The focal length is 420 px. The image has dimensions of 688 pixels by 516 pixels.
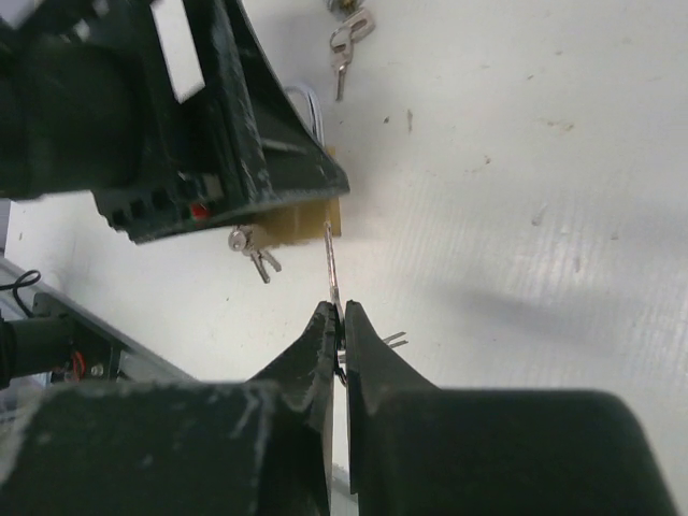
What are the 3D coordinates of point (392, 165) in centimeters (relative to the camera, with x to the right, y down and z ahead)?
(3.0, -6.1, 26.5)

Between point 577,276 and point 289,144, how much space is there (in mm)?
155

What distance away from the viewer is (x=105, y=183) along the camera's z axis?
162 mm

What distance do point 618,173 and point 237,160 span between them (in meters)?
0.18

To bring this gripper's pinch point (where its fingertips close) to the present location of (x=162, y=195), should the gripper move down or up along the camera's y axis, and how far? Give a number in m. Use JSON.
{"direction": "up", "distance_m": 0.044}

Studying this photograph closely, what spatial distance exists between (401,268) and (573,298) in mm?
96

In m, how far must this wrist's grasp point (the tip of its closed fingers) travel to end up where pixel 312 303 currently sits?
0.15

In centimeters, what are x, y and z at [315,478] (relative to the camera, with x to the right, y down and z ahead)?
(-0.4, 3.2, 6.1)

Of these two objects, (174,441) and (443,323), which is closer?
(174,441)

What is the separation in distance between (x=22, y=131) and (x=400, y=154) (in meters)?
0.19

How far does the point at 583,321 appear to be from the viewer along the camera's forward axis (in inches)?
8.08

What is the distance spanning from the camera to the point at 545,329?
0.21 m

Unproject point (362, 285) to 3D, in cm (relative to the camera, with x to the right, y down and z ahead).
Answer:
(1.1, 1.6, 27.5)

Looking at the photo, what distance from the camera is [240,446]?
31 mm

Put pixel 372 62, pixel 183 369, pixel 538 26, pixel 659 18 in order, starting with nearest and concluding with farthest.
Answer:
pixel 659 18 → pixel 538 26 → pixel 372 62 → pixel 183 369

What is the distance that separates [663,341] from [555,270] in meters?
0.06

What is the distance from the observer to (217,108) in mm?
155

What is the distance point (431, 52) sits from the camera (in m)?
0.25

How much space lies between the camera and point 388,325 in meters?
0.26

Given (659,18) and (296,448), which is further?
(659,18)

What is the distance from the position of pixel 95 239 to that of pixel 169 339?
17.0cm

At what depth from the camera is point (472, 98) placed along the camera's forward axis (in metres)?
0.24

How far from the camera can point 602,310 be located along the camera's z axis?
20.1 cm

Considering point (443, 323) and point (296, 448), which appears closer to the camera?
point (296, 448)

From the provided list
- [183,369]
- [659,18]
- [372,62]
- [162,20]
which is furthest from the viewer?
[162,20]

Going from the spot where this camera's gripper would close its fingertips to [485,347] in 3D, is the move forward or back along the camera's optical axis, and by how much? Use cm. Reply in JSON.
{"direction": "forward", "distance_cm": 8.2}

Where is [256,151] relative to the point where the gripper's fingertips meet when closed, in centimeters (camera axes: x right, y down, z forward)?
(-3.2, -5.9, 0.8)
